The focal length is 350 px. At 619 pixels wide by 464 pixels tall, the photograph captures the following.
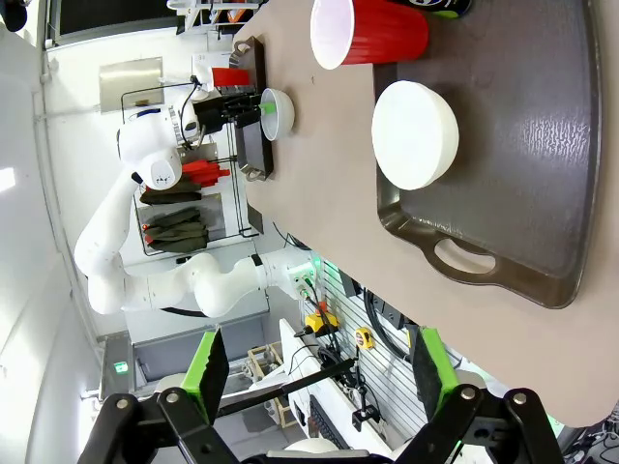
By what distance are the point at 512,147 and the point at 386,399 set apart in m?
0.823

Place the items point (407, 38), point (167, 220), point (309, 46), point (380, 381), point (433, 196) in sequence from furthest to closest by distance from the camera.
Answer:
point (167, 220) > point (380, 381) > point (309, 46) > point (433, 196) > point (407, 38)

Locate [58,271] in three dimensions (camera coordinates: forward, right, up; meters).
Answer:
(3.213, -2.881, -0.356)

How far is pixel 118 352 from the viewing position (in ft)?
13.305

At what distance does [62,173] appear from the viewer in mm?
3300

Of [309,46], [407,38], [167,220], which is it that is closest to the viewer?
[407,38]

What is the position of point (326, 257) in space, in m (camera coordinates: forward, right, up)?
(0.716, 0.025, -0.037)

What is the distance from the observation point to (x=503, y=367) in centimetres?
33.9

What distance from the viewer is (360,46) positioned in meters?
0.309

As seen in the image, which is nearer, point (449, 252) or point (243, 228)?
point (449, 252)

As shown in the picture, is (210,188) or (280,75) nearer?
(280,75)

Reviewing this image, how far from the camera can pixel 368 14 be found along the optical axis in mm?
284

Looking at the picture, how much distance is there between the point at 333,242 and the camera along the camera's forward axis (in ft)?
2.207

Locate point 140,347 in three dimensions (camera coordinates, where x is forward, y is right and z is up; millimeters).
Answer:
(4188, -2339, -1456)

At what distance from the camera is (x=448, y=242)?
1.270 feet

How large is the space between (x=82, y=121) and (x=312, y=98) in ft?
12.681

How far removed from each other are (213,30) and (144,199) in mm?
2102

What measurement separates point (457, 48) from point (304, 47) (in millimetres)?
386

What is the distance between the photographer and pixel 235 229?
4.672 meters

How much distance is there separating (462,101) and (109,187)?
164.21 inches

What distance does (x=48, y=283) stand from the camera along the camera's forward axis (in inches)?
114.61

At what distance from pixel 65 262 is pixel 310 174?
4026 millimetres

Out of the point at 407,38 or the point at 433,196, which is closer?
the point at 407,38
